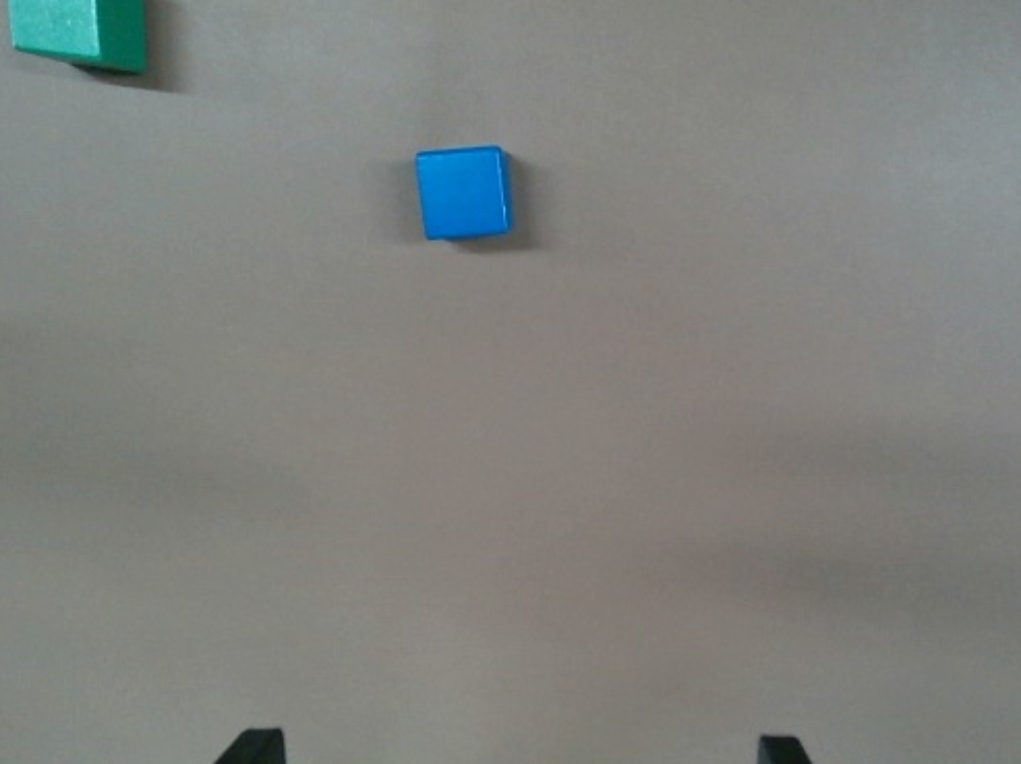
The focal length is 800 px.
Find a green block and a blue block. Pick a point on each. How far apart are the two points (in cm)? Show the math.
Green block: at (73, 11), depth ≈ 43.9 cm
Blue block: at (464, 183), depth ≈ 46.8 cm
Gap across the image ≈ 22.9 cm
Depth gap = 46.8 - 43.9 = 2.9 cm
Distance = √(gap across the image² + depth gap²) = √(22.9² + 2.9²) = 23.1 cm
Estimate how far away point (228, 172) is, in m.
0.511
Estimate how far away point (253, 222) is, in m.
0.520
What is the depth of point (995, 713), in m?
0.638
